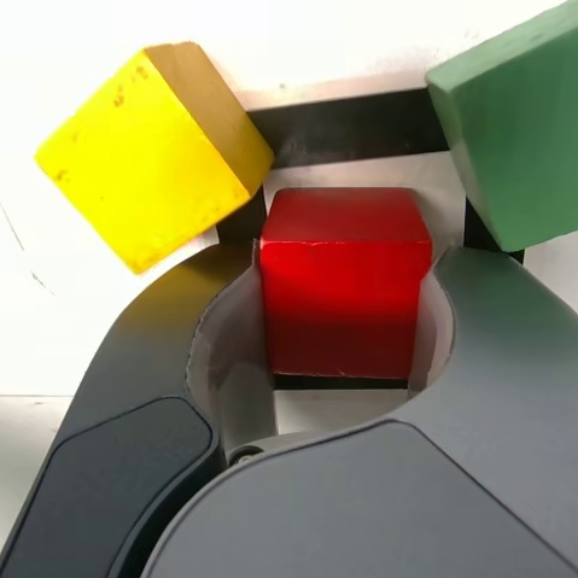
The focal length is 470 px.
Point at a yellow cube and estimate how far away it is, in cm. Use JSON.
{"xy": [162, 156], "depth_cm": 10.9}
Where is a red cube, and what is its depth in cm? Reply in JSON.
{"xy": [344, 252], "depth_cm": 10.7}
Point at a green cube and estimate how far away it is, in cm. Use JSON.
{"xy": [546, 107], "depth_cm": 9.1}
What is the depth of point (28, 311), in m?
0.192
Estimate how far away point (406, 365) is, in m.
0.117
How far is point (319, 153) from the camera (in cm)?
14.2
